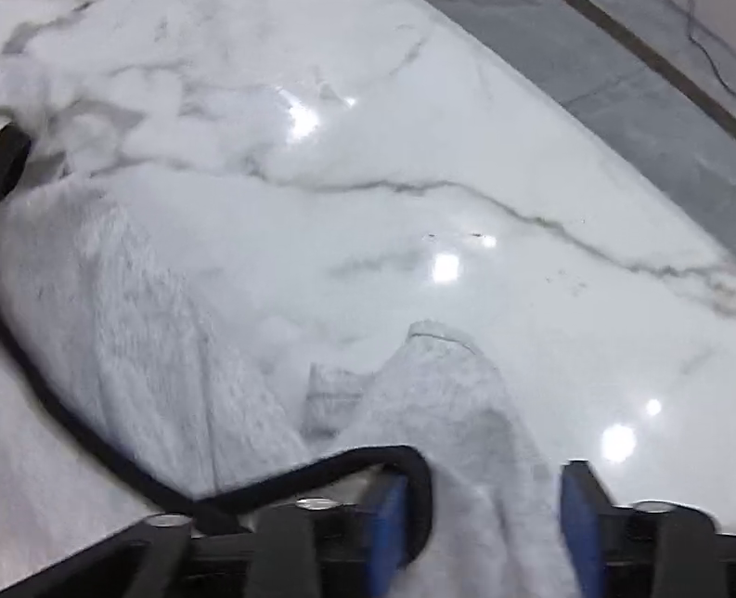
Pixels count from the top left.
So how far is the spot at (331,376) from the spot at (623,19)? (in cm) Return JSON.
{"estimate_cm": 116.0}
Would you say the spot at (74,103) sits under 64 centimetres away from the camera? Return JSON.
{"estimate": true}
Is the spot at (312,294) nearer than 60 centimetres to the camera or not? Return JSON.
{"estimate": true}
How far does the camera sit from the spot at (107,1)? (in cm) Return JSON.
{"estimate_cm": 42.2}
